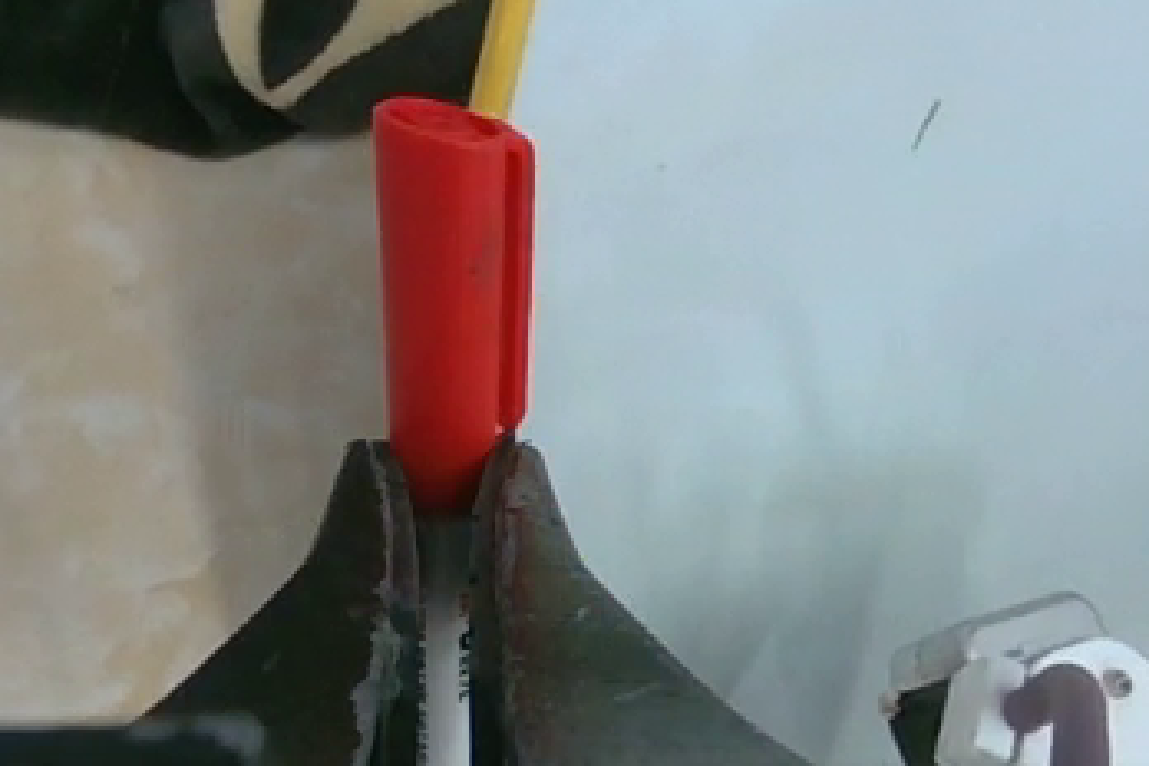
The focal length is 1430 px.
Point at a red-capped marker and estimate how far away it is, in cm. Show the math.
Location: (453, 278)
Endpoints: (384, 305), (529, 305)
Apparent span = 529 − 384 = 145 px
Real span ≈ 1.3 cm
Distance = focal length × real span ÷ apparent span = 1430 × 1.3 ÷ 145 = 12.8 cm
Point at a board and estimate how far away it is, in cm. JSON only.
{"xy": [1044, 232], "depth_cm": 32.3}
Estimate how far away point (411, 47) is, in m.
0.442
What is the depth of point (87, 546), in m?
0.393
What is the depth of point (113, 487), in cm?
40.4
